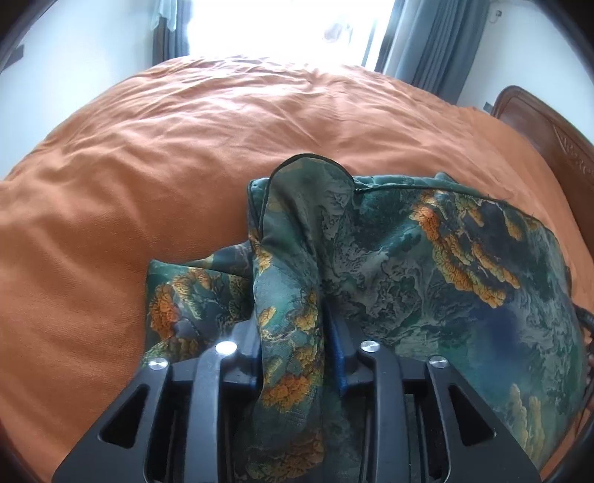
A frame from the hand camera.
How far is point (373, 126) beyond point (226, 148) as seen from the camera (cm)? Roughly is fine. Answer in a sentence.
Taking point (226, 148) as the reference, point (373, 126) is farther away by 11 cm.
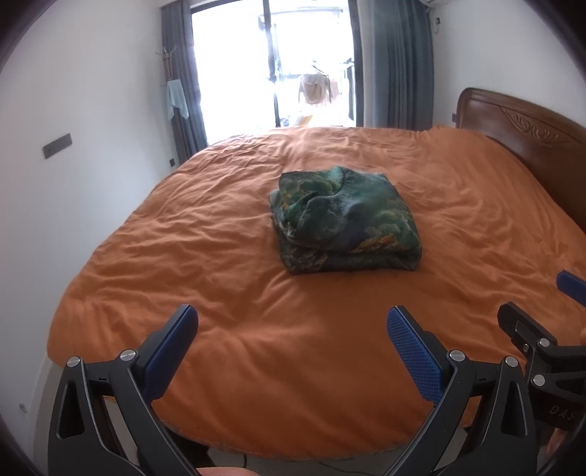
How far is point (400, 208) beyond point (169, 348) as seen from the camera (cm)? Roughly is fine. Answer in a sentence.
Taking point (169, 348) as the reference, point (400, 208) is farther away by 36 cm.
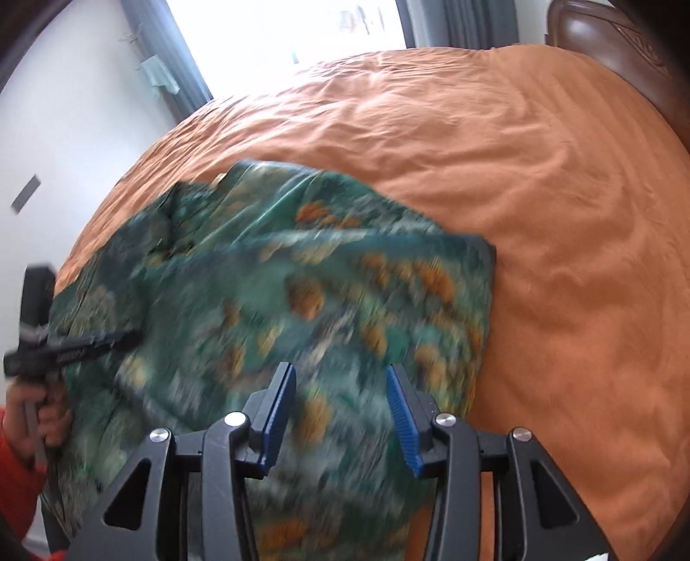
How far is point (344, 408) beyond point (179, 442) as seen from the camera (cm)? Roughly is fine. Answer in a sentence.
Taking point (179, 442) as the reference, point (344, 408) is farther away by 6 cm.
